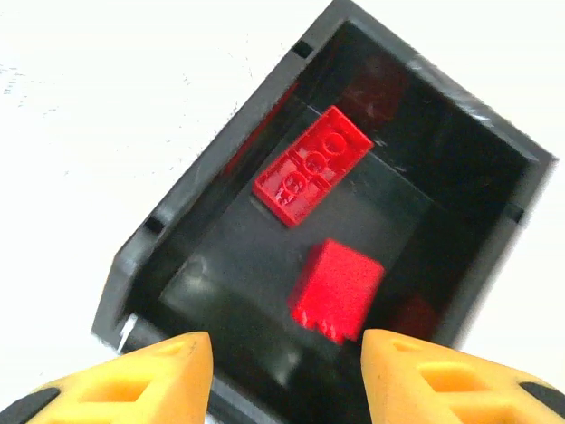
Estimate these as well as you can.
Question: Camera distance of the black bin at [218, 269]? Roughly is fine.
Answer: Roughly 0.20 m.

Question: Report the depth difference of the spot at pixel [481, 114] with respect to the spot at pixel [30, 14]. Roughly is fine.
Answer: Roughly -0.06 m.

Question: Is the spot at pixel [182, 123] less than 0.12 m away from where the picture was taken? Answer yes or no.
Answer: no

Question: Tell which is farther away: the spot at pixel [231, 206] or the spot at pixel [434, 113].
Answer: That's the spot at pixel [231, 206].

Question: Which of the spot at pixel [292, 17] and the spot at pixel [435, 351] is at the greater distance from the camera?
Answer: The spot at pixel [292, 17], I'd say.

